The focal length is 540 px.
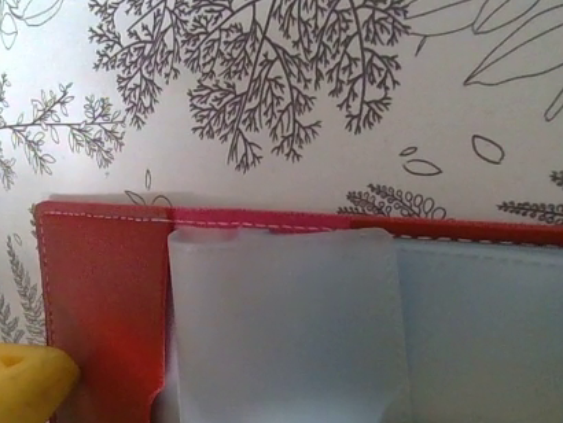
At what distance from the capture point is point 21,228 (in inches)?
6.35

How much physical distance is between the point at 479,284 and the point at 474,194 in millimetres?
14

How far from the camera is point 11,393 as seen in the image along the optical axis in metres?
0.124

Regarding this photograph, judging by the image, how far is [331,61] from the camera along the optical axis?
3.86 inches

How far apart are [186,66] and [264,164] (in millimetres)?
29

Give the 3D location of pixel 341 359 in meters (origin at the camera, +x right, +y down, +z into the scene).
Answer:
(0.010, 0.026, 0.095)

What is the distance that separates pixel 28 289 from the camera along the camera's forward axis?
0.164m

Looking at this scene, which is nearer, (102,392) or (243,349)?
(243,349)

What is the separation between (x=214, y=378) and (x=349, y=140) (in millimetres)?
55

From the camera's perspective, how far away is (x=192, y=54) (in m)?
0.115

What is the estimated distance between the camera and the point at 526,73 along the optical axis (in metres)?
0.082

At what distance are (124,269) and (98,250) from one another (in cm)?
1.1

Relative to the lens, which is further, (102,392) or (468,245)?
(102,392)

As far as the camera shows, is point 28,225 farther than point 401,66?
Yes

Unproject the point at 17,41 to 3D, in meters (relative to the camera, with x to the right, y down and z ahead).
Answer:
(-0.076, -0.049, 0.151)

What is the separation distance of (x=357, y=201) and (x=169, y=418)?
0.238 feet

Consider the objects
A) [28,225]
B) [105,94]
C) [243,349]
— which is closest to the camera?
[243,349]

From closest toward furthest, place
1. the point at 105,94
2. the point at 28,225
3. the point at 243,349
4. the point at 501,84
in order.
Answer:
the point at 501,84, the point at 243,349, the point at 105,94, the point at 28,225

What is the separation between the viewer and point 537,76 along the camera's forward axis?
0.266ft

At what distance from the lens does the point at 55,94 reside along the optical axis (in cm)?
14.4

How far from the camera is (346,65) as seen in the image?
0.317 feet

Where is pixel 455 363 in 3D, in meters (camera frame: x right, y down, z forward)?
(0.028, 0.025, 0.088)

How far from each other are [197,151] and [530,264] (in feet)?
0.226
